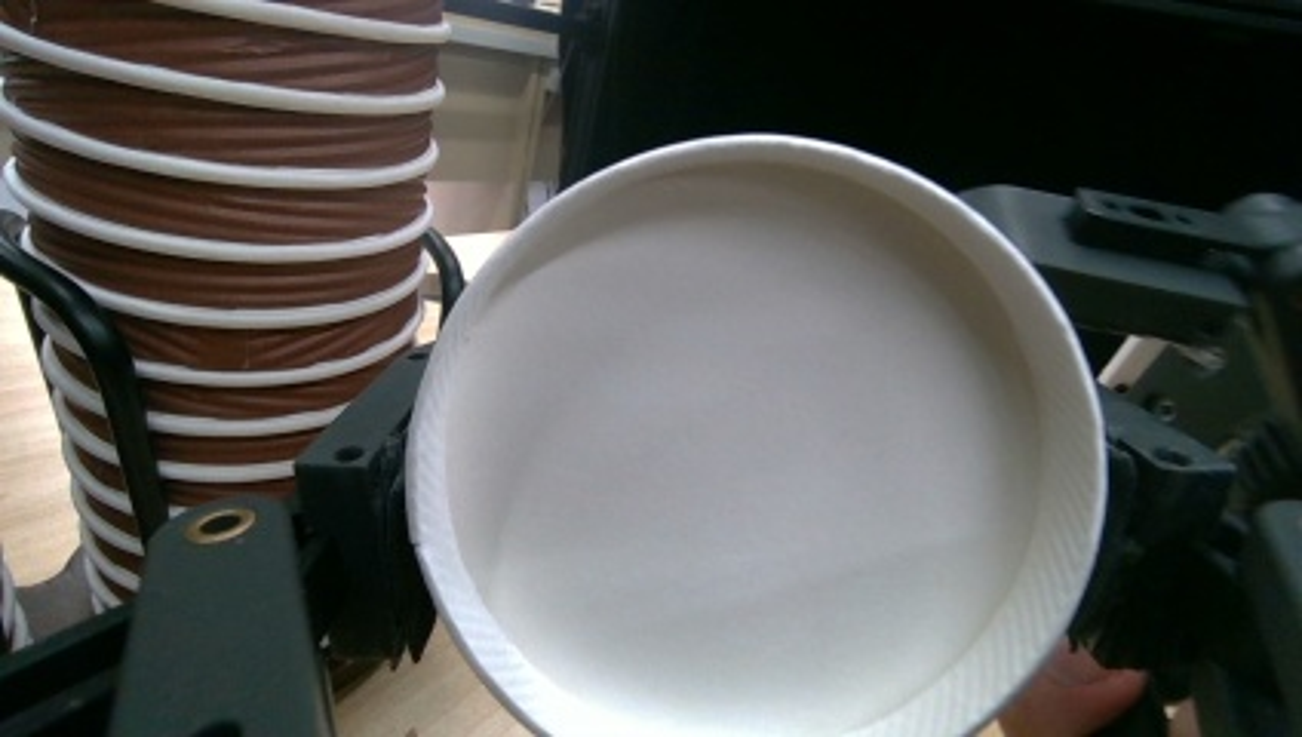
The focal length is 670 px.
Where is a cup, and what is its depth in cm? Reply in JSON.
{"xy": [753, 446], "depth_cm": 8.6}
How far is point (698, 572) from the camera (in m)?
0.085
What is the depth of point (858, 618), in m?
0.083
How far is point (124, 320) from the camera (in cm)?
13.7
